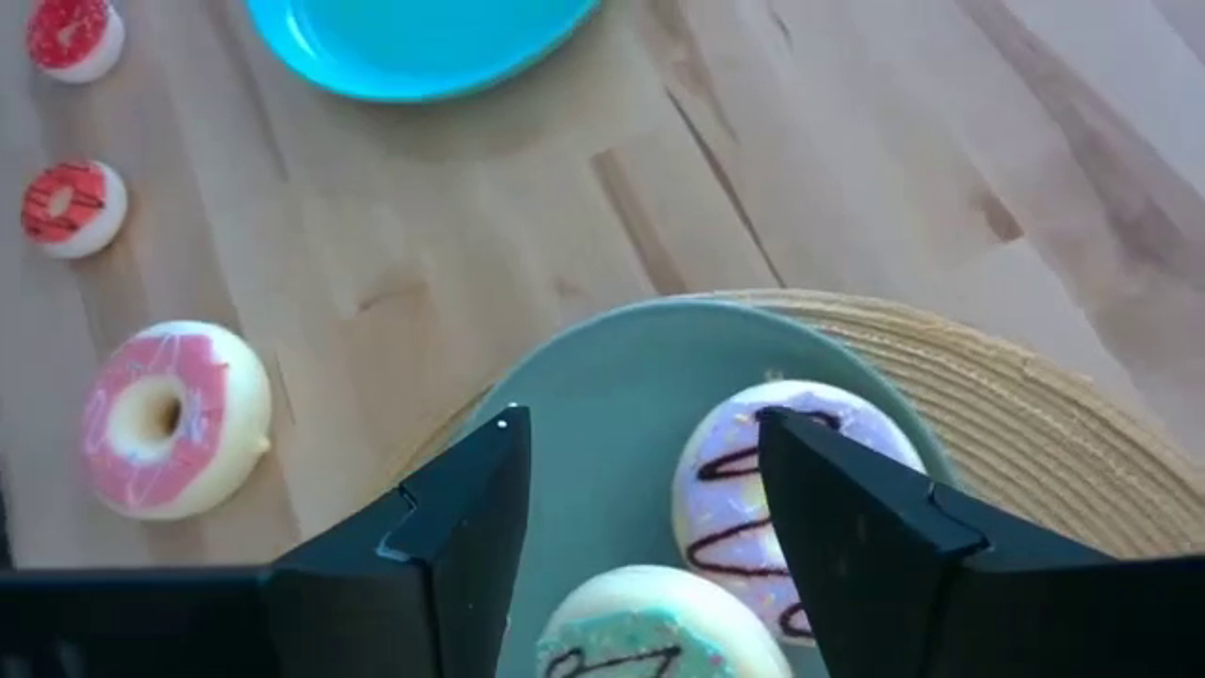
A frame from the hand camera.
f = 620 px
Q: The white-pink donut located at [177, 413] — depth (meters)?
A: 0.260 m
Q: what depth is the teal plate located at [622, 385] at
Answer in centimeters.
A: 23.4 cm
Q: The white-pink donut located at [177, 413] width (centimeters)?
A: 7.6 cm
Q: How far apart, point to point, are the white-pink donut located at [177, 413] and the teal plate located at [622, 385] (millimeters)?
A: 191 mm
